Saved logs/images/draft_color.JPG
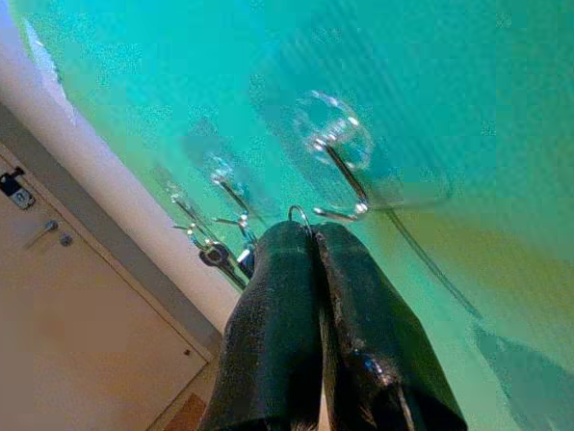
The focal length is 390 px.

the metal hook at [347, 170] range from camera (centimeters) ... 11.5
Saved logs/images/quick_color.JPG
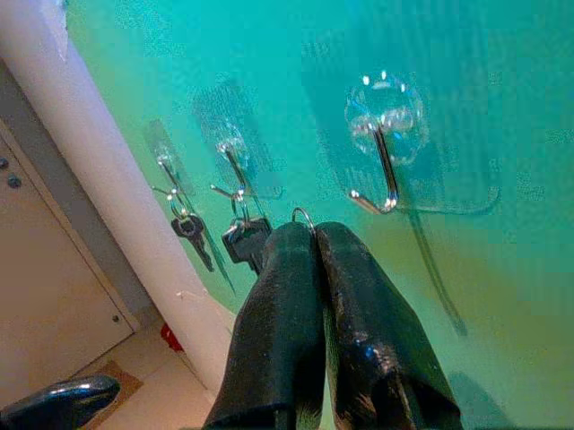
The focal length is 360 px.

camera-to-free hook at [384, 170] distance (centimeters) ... 11.1
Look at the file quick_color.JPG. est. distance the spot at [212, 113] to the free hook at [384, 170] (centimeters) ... 9.9
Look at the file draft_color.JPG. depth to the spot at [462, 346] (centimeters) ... 14.6
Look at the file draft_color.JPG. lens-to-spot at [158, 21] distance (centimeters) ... 13.2
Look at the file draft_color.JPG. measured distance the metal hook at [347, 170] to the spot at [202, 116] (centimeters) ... 7.5
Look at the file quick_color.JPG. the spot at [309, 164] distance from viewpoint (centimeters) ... 13.8
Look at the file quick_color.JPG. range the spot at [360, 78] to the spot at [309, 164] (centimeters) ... 4.3
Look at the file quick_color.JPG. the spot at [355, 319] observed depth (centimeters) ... 6.2
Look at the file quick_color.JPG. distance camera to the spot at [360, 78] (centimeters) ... 10.2
